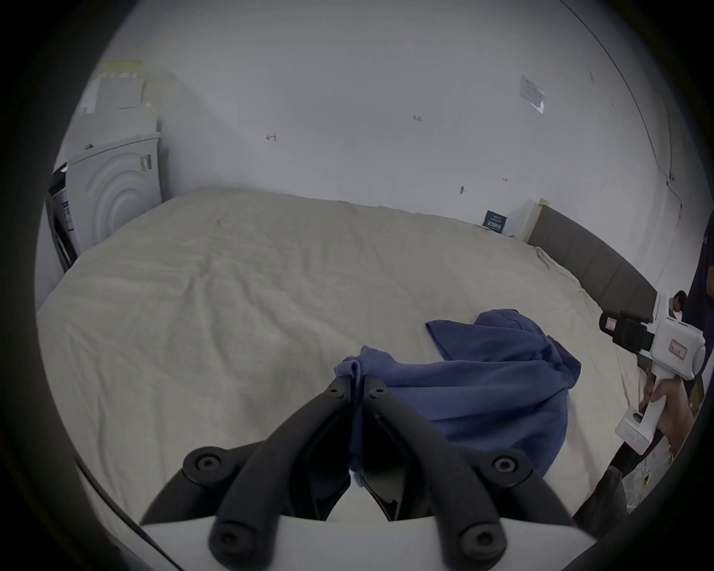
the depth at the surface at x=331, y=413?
7.5 centimeters from the camera.
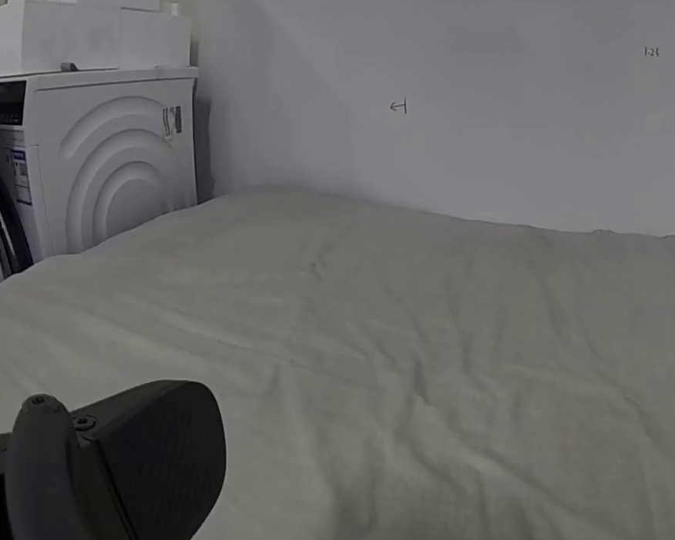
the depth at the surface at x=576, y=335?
53.6 centimeters from the camera.
